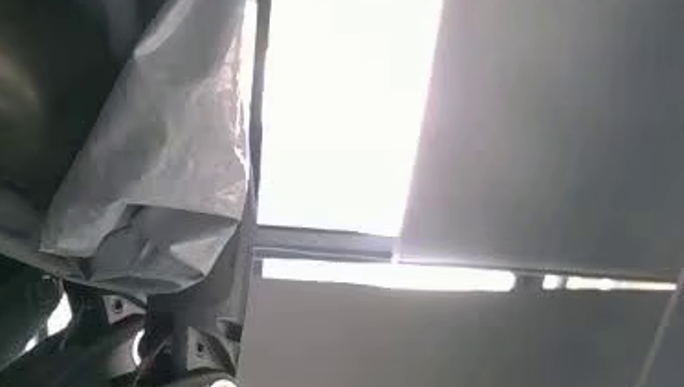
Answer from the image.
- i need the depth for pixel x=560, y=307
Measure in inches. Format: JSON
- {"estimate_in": 109.9}
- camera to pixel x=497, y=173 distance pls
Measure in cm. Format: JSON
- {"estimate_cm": 277.9}
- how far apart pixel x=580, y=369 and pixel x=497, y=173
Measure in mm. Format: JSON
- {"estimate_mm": 719}
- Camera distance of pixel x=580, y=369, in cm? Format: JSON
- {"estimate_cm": 283.8}
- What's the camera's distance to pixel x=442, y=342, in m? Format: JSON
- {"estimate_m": 2.813}
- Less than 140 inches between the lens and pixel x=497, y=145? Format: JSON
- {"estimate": true}
